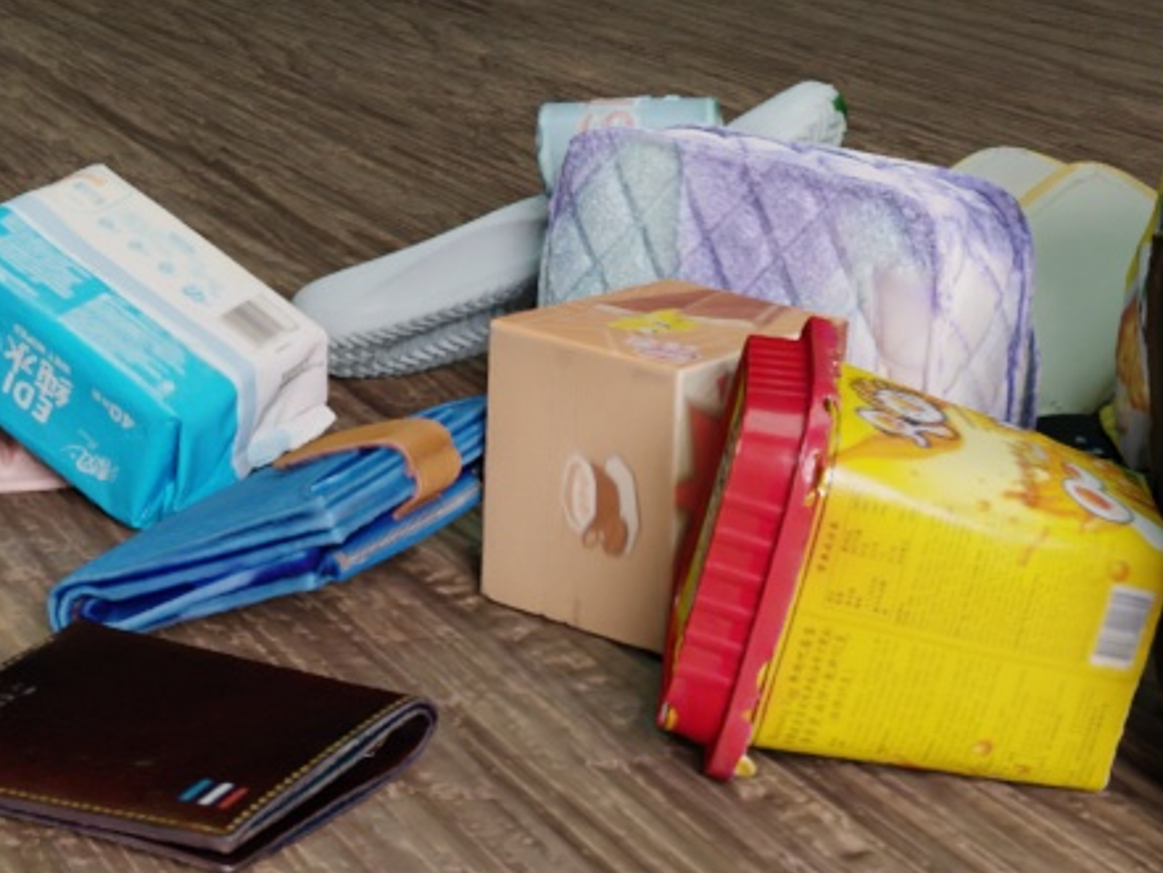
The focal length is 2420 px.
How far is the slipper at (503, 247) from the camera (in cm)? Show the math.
Opposite edges: (331, 373), (824, 82)
Actual size across the line of sight ≈ 23.5 cm
Size in the image = √((824 - 331)² + (373 - 82)²) = 572 px
Depth = focal length · actual size / size in the image = 2420 · 23.5 / 572 = 99.4 cm
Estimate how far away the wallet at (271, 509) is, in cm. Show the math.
Opposite edges: (49, 622), (481, 456)
Actual size across the line of sight ≈ 14.4 cm
Size in the image = √((481 - 49)² + (622 - 456)²) = 463 px
Depth = focal length · actual size / size in the image = 2420 · 14.4 / 463 = 75.3 cm
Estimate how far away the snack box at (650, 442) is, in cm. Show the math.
Opposite edges: (657, 283), (659, 653)
Actual size across the line of sight ≈ 11.9 cm
Size in the image = √((659 - 657)² + (653 - 283)²) = 370 px
Depth = focal length · actual size / size in the image = 2420 · 11.9 / 370 = 77.8 cm
